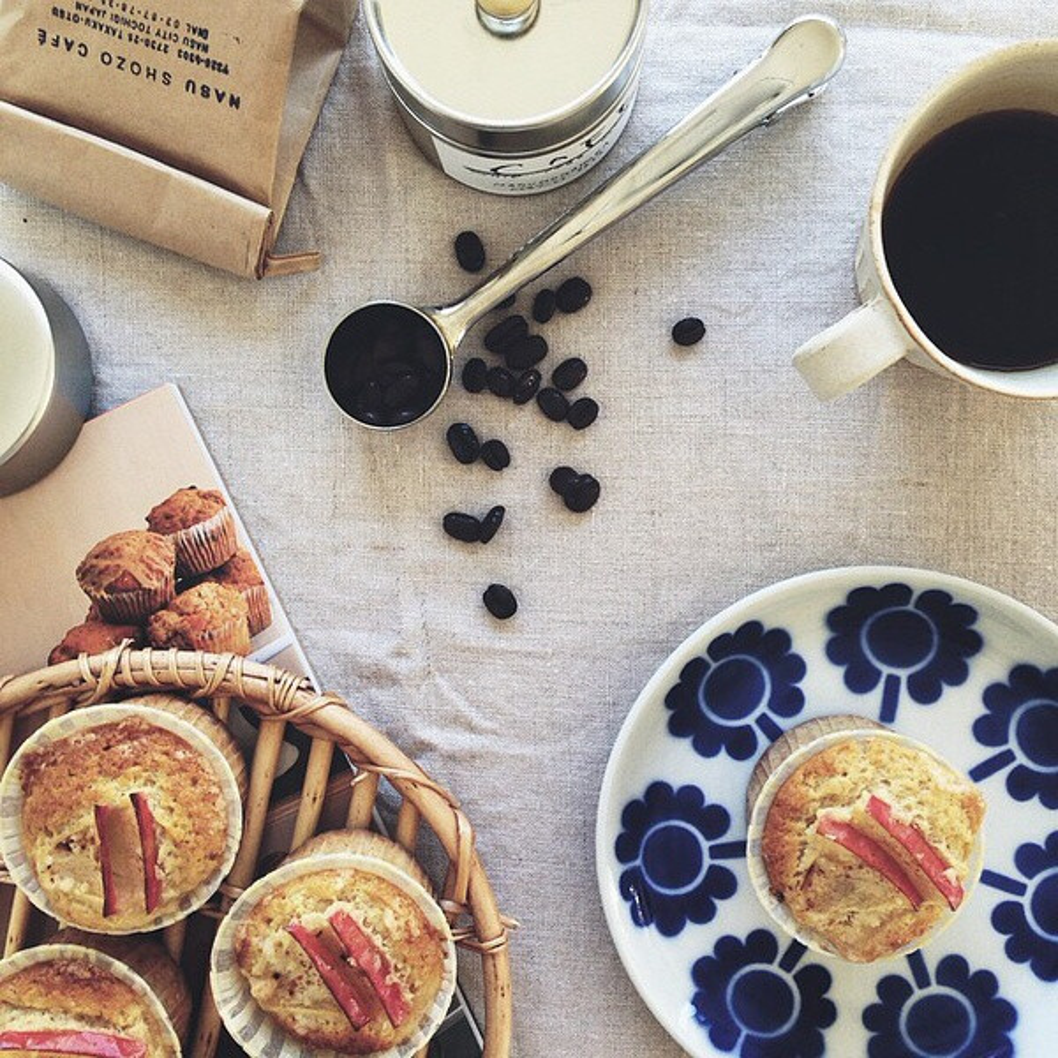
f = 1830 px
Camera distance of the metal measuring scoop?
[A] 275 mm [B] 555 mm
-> B
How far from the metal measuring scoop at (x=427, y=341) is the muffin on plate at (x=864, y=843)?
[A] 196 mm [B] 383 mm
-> A
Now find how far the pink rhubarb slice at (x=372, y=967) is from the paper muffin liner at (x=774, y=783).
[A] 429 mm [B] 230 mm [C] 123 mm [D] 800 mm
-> C
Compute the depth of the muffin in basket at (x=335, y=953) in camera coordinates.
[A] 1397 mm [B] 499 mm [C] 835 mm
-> B
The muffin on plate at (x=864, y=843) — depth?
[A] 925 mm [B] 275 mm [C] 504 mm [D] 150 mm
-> C
